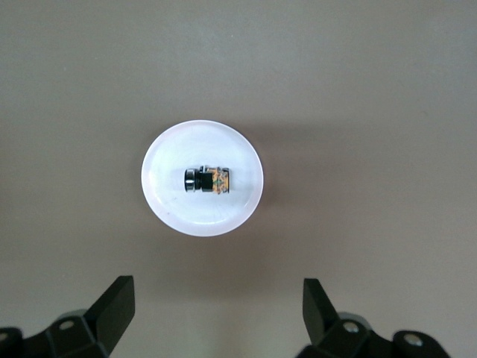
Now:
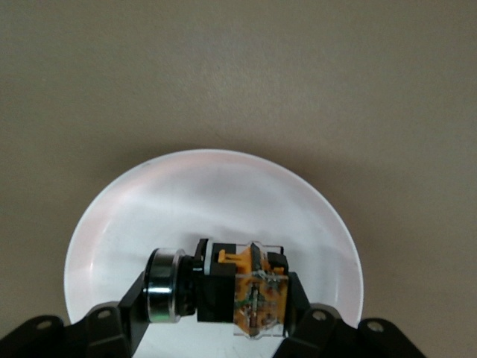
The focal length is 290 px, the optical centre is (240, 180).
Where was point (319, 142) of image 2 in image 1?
[229, 107]
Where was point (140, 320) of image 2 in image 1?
on the gripper
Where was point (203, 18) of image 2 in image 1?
[168, 69]
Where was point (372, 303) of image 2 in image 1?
[272, 170]
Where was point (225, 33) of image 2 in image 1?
[178, 73]
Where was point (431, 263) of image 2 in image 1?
[291, 146]
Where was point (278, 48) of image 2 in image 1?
[201, 74]
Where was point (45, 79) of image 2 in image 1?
[111, 110]
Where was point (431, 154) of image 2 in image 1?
[276, 100]
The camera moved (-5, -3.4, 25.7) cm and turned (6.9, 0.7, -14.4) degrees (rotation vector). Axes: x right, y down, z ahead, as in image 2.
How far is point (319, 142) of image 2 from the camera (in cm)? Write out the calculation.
In image 1: (229, 107)
Lens distortion: small
Corrected for the turn = (229, 107) rotated by (-6.9, -0.7, 14.4) degrees = (240, 142)
Shift in x = 240 − 319 = -79 px
Pixels from centre = 240 − 240 = 0 px
Depth = (focal length × move right − pixels from centre × move ahead) / shift = (290 × (-5) − 0 × 25.7) / (-79) = (-1450 − 0) / (-79) = -1450 / (-79) = 18.4 cm
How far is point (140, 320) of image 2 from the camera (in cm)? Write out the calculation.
In image 1: it moves with the camera, so can't triangulate
Depth by eye ≈ 13.0 cm
